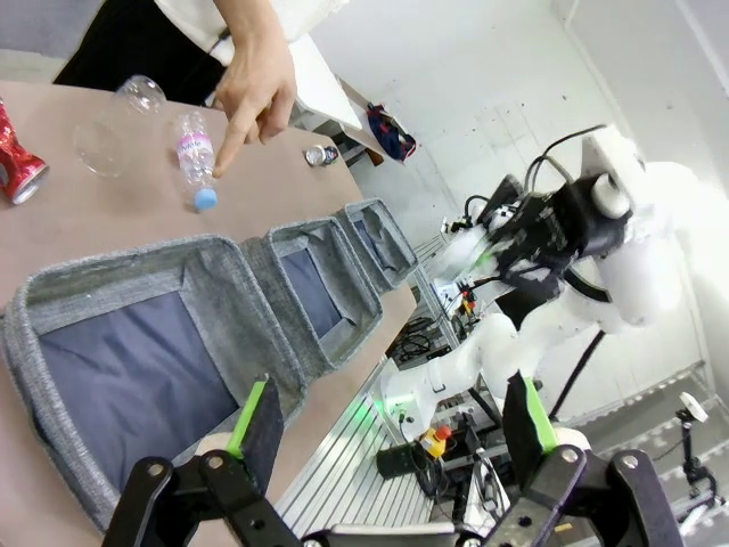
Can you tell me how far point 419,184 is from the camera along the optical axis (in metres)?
3.91

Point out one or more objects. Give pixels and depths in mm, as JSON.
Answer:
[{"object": "baskets", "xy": [245, 303], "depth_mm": 472}]

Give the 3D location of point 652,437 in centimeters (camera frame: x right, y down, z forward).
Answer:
(254.7, 141.3, 290.8)

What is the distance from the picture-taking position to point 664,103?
2201 millimetres

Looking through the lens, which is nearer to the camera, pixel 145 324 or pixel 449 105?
pixel 145 324

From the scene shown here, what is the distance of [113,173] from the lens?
0.44m

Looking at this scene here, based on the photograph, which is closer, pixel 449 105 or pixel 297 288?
pixel 297 288

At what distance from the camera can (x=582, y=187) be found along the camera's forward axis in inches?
13.25

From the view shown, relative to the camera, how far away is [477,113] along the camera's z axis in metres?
3.56

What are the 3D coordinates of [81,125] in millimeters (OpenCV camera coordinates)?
(-362, -194, 406)

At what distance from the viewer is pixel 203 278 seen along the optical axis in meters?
0.48

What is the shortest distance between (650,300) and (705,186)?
2728mm

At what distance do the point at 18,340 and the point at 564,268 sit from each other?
0.45 metres

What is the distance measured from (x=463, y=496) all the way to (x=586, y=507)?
1.23 m

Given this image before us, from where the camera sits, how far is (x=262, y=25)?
38.7cm

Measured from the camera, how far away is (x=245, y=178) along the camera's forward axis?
0.71 metres

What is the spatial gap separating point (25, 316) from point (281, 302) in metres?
0.36
